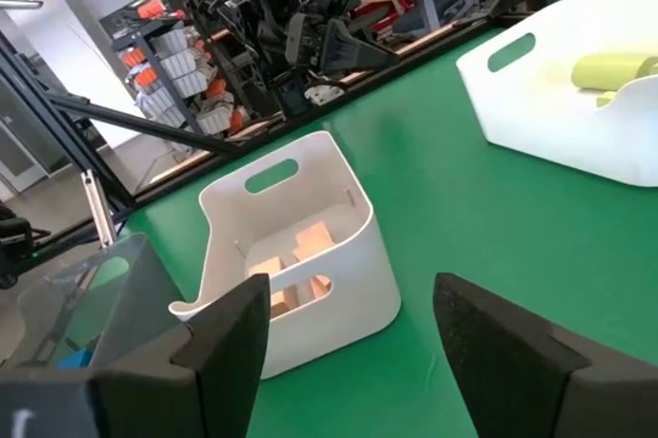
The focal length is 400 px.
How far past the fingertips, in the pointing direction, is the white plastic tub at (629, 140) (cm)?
14.2 centimetres

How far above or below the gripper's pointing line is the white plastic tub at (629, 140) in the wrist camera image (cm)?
up by 1.9 centimetres

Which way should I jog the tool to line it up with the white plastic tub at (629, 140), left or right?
right

